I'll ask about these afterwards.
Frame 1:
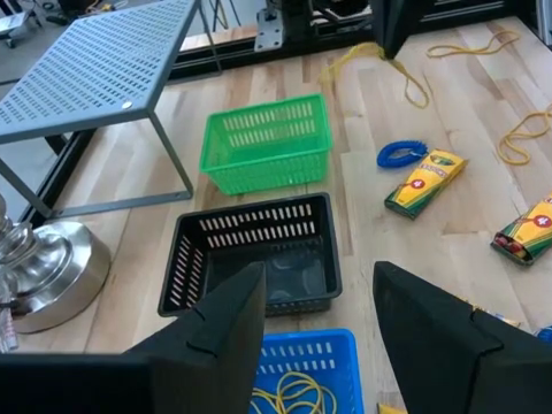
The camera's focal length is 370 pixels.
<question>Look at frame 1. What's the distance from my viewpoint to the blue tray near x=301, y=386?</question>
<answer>29 cm.</answer>
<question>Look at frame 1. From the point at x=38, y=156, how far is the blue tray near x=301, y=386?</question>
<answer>They're about 58 cm apart.</answer>
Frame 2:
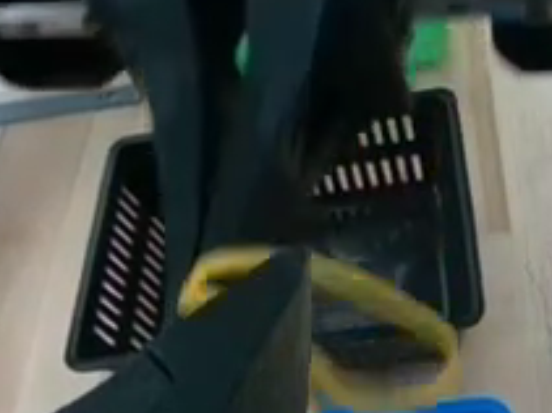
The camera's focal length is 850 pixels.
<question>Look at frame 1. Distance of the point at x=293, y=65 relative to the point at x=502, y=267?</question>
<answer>I get 47 cm.</answer>
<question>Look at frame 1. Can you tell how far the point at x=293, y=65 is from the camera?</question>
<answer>That's 65 cm.</answer>
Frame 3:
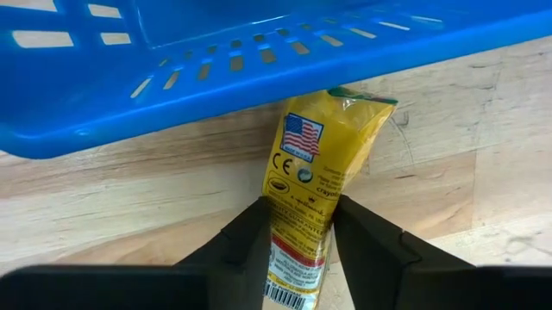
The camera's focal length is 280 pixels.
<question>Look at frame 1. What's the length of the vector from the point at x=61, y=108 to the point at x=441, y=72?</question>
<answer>Estimated: 51 cm.</answer>
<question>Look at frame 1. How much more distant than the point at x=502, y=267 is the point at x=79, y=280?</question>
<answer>It's 6 cm farther away.</answer>
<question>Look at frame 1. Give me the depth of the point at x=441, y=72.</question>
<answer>Maybe 55 cm.</answer>
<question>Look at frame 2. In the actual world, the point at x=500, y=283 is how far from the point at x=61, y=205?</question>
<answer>I'd say 23 cm.</answer>
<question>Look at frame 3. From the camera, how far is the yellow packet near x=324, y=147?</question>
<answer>The camera is 9 cm from the yellow packet near x=324, y=147.</answer>
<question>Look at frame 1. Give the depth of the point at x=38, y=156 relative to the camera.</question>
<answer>The point at x=38, y=156 sits about 63 cm away.</answer>
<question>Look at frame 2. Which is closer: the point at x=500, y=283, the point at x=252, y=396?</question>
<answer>The point at x=252, y=396, I think.</answer>
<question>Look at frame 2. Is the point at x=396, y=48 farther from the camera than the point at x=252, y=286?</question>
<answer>Yes.</answer>
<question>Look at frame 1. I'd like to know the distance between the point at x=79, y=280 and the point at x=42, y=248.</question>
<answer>5 cm</answer>
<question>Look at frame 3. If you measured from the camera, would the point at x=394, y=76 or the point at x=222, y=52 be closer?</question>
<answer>It's the point at x=222, y=52.</answer>
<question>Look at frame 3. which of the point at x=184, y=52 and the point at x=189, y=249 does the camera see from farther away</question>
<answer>It's the point at x=189, y=249.</answer>
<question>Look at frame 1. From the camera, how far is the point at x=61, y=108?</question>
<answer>The camera is 42 cm from the point at x=61, y=108.</answer>
